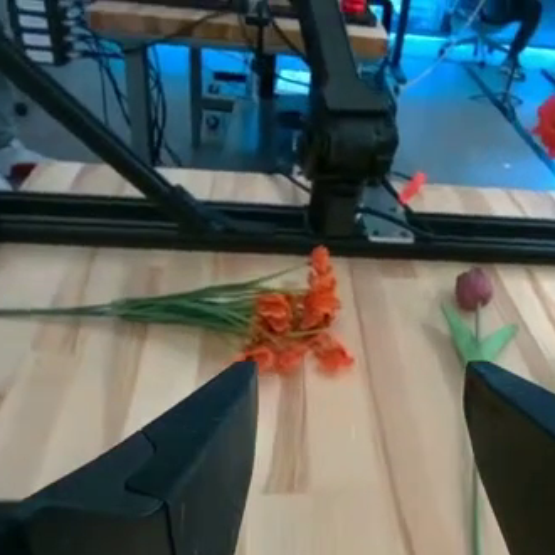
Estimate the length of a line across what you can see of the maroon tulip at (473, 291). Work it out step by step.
Physical size: about 4.2 cm
Edges: (473, 268), (473, 310)
Apparent size = 310 - 268 = 42 px
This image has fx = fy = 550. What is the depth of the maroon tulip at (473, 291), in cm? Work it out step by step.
Distance from the camera = focal length * physical size / apparent size = 550 * 4.2 / 42 = 55.0 cm
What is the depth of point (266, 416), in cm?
40.8
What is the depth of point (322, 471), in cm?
37.6
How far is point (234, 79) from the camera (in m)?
3.08
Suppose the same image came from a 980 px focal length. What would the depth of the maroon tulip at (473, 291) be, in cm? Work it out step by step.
Distance from the camera = focal length * physical size / apparent size = 980 * 4.2 / 42 = 98.0 cm
